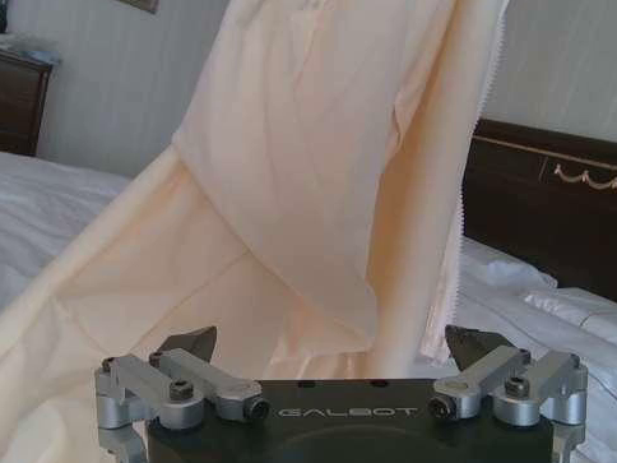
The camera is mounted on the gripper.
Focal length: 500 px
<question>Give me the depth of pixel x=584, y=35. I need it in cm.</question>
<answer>195.5</answer>
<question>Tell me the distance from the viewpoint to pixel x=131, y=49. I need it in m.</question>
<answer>3.366</answer>
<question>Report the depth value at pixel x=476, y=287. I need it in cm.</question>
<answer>126.7</answer>
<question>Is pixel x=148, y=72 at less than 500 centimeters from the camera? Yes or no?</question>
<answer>Yes</answer>
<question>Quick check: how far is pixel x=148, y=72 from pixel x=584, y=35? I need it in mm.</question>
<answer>2693</answer>
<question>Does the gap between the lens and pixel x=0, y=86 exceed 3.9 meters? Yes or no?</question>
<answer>No</answer>
